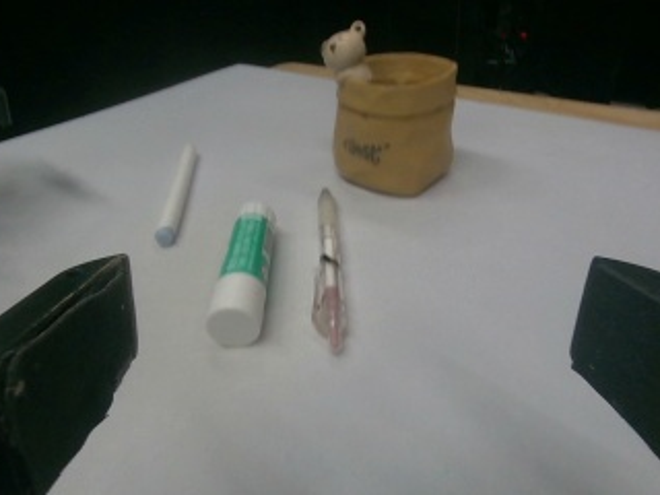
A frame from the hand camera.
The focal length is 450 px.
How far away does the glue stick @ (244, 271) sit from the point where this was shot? Roughly 21.8 centimeters
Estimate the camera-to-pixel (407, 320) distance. Roughly 21.7 centimeters
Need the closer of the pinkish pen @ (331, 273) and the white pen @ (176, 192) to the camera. The pinkish pen
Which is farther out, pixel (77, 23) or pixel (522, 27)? Pixel (522, 27)
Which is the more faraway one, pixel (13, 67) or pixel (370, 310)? Pixel (13, 67)
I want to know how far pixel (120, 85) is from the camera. Roughly 61.6 centimeters
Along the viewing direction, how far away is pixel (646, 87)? Roughly 167.6 centimeters
